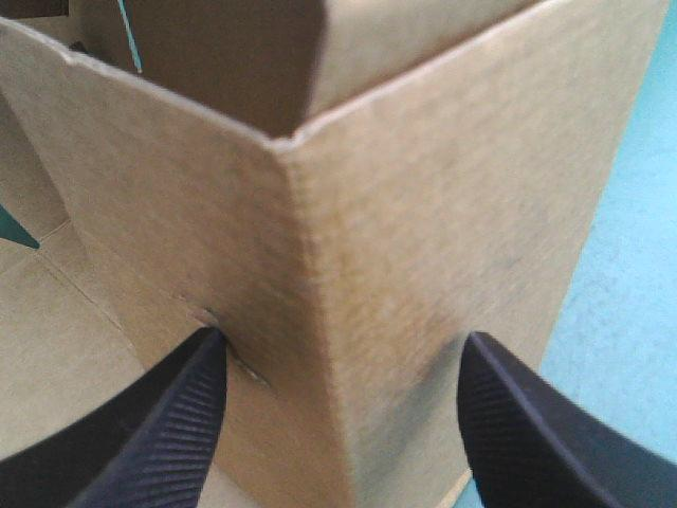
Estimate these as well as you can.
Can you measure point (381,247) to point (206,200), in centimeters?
3.0
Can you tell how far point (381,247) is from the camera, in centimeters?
8.4
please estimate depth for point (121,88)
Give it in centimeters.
8.7
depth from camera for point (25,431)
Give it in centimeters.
26.0
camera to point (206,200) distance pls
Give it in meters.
0.087
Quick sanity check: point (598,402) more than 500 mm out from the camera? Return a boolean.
false
